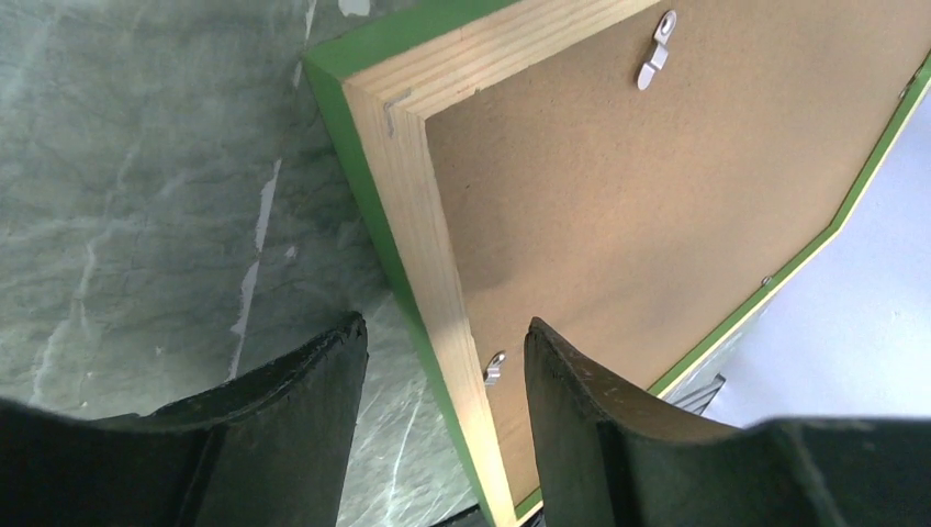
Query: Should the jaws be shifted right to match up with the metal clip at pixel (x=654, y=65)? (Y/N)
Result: Y
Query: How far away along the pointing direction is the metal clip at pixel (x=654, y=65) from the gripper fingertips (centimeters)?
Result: 6.3 centimeters
